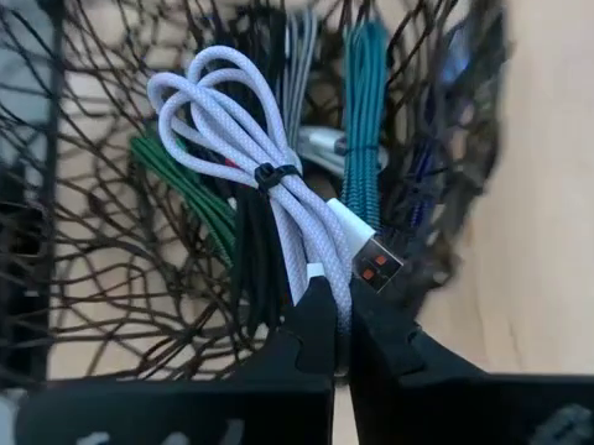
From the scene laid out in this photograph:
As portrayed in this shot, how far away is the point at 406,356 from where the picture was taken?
6.4cm

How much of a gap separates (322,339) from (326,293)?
0.079 feet

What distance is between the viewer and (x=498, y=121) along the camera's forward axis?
0.714 feet

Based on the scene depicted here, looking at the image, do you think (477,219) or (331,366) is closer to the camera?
(331,366)

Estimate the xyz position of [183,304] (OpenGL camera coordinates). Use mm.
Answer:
(-81, -59, -287)

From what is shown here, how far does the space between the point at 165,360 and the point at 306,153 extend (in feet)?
0.58

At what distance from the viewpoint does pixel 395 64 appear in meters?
0.24

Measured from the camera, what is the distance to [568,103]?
20.8 centimetres

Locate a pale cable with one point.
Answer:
(313, 220)

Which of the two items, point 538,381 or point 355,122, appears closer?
point 538,381

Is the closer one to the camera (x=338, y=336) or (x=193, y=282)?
(x=338, y=336)

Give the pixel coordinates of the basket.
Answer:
(20,247)

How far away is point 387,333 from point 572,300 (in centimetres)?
17.1

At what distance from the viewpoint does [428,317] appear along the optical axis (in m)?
0.22

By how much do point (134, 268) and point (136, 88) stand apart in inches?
5.80

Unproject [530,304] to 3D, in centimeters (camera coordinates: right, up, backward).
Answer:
(11.9, -4.2, -20.1)

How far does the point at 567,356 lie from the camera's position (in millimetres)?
191

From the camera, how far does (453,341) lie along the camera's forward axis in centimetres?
21.3

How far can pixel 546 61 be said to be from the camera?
21.6 centimetres
